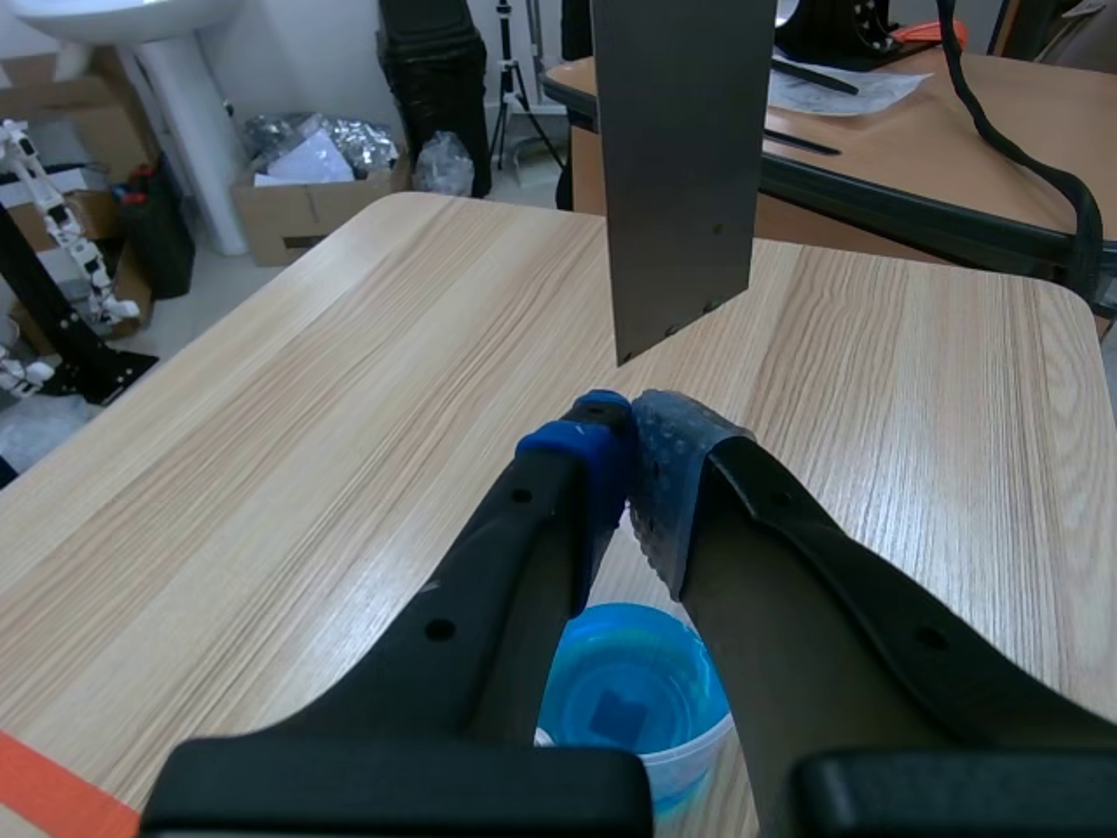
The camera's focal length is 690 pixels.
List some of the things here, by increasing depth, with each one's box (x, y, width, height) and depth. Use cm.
- blue plastic cup: [539, 602, 194, 212]; 29.3 cm
- black pen: [771, 56, 88, 40]; 80.4 cm
- clear plastic bag: [0, 396, 89, 77]; 159.0 cm
- white pedestal sink: [10, 0, 238, 255]; 180.8 cm
- cardboard box: [10, 244, 144, 112]; 191.3 cm
- cardboard box: [0, 47, 159, 135]; 199.4 cm
- cardboard box: [232, 150, 178, 115]; 207.5 cm
- black trash bin: [379, 0, 113, 197]; 209.6 cm
- clear plastic bag: [414, 131, 61, 65]; 219.6 cm
- black tripod: [490, 0, 74, 169]; 220.5 cm

